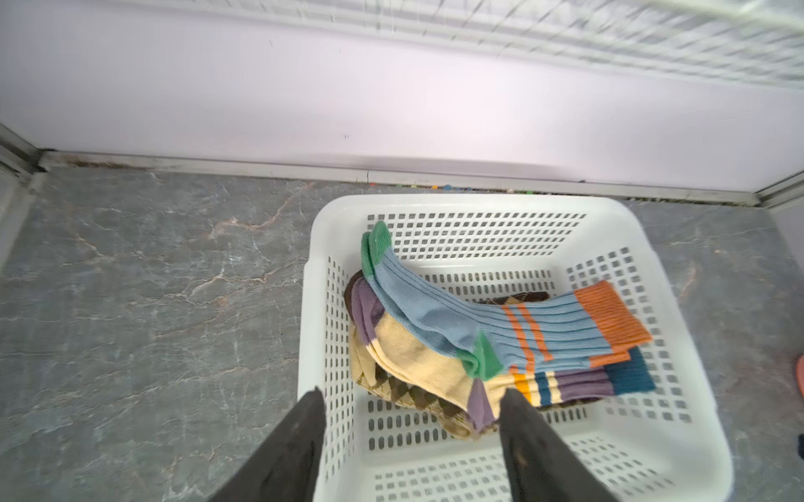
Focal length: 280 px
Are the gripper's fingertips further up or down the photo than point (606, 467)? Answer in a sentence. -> The gripper's fingertips are further up in the photo.
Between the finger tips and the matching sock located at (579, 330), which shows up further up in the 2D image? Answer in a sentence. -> The matching sock located at (579, 330) is further up in the 2D image.
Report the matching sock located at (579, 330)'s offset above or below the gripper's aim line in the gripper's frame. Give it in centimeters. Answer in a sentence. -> The gripper's vertical error to the matching sock located at (579, 330), expressed in its own frame, is 12.7 centimeters down.
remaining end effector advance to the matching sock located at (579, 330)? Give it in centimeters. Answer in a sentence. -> The remaining forward travel before the fingers are even with the matching sock located at (579, 330) is 17.5 centimeters.
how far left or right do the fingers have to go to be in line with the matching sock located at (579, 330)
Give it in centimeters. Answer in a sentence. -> Centering the tool tip on the matching sock located at (579, 330) calls for a sideways translation of 19.0 centimeters right.
